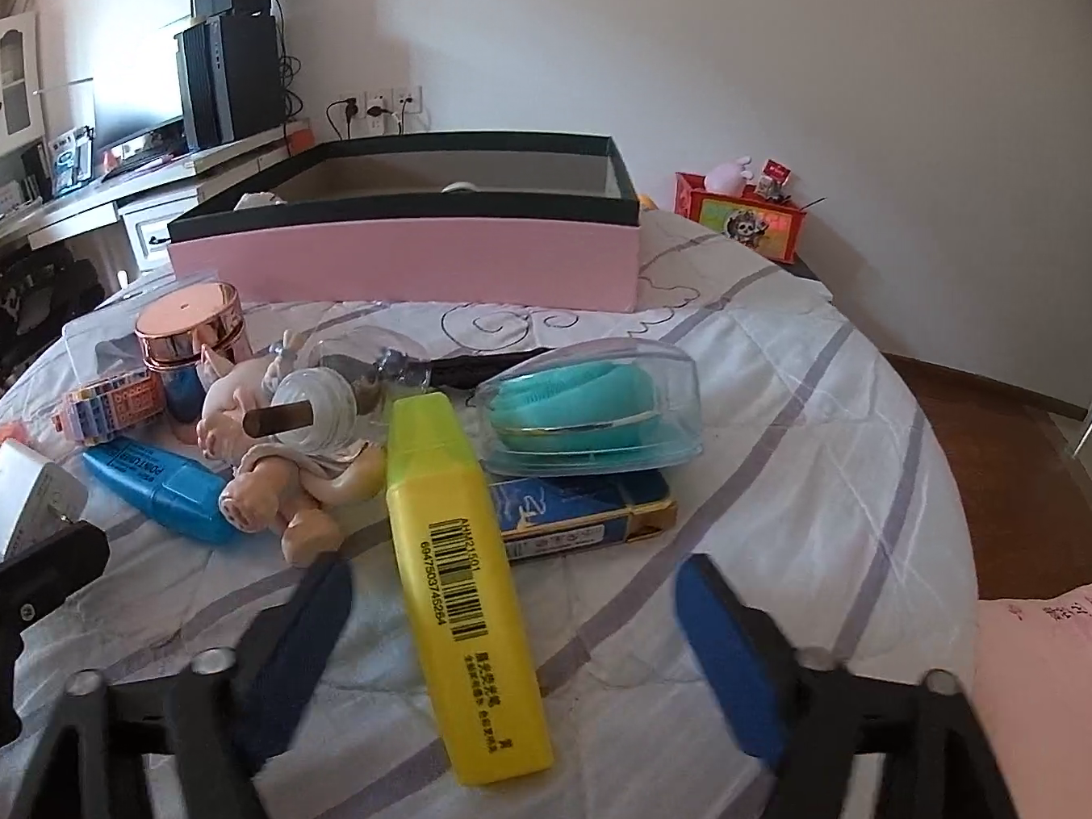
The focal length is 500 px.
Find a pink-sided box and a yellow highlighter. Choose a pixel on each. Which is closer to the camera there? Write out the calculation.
Pink-sided box: at (508, 219), depth ≈ 22.1 cm
Yellow highlighter: at (463, 608), depth ≈ 10.2 cm
Comparison: 10.2 < 22.1
Answer: yellow highlighter
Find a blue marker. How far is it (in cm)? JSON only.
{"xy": [163, 484], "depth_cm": 13.3}
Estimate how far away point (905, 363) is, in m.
1.46
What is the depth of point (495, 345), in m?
0.22
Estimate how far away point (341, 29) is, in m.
1.02
